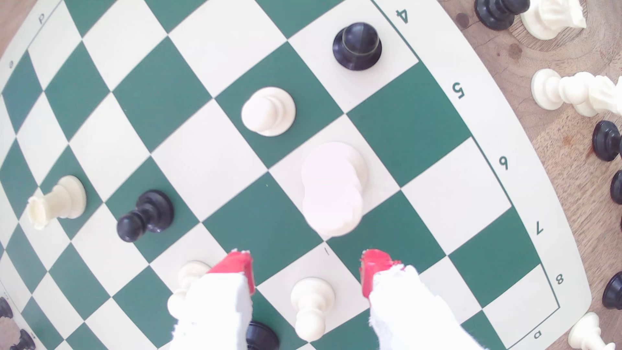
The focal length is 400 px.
At what distance from the camera does point 346,255 appear? Use a full sentence.

Relative to the camera, point 346,255 sits at a depth of 16.1cm.

How much distance separates the camera from point 511,111? Tell me briefly.

The z-distance from the camera to point 511,111 is 14.8cm.

i need the depth for point 86,145
Use a full sentence.

From the look of it, point 86,145 is 15.5cm from the camera.

What's the z-distance of point 428,119 from the camera? Tell me briefly.

The camera is separated from point 428,119 by 15.0cm.

What's the straight distance from point 86,145 over to point 511,111? Tell me briefly.

Point 86,145 and point 511,111 sit about 19.0cm from each other.

How far is point 379,59 from me, looking through this camera? Tell me briefly.

The depth of point 379,59 is 14.6cm.

Where along the depth axis is point 417,157, counting from the camera? Use a full sentence.

The distance from the camera to point 417,157 comes out to 15.3cm.

How far is it from point 417,157 over to point 379,59? Tell me briefly.

The Euclidean distance from point 417,157 to point 379,59 measures 4.1cm.

